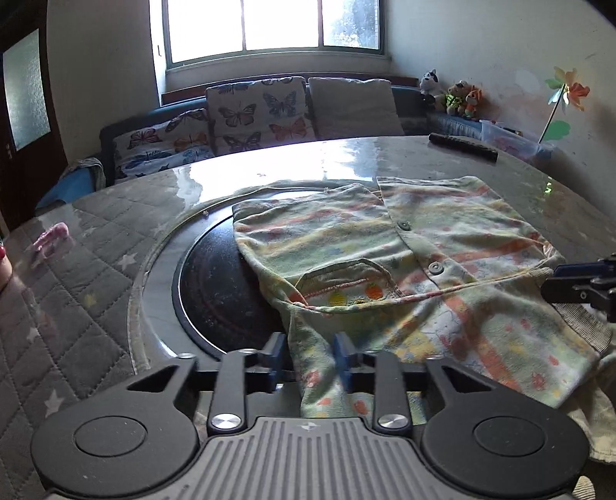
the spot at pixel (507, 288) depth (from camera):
17.8 centimeters
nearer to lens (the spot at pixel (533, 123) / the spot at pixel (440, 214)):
the spot at pixel (440, 214)
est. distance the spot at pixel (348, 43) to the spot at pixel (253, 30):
91.8 centimeters
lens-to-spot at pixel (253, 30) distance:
182.2 centimeters
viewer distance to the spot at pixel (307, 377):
13.8 centimeters
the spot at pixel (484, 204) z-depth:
31.2 centimeters
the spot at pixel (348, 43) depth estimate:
210.4 centimeters
